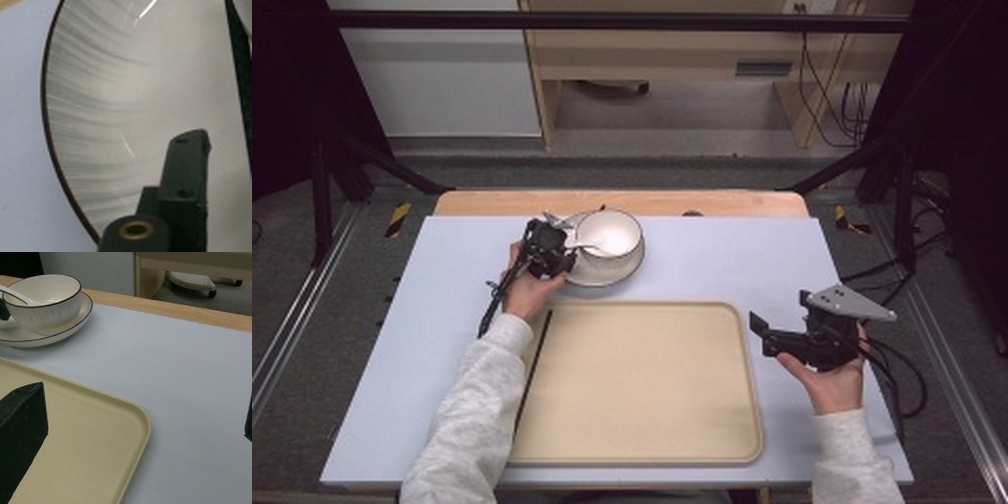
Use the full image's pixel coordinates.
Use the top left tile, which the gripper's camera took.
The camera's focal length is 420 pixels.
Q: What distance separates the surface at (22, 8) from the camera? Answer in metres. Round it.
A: 0.20 m from the camera.
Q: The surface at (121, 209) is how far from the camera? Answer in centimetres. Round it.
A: Maybe 12 cm.
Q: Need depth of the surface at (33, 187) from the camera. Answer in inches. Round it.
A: It's roughly 6 in from the lens.
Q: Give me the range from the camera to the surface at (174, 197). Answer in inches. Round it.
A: Somewhere near 3 in.
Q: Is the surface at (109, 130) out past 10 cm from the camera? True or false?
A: True
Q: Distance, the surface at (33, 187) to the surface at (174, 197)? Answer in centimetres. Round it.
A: Around 9 cm.
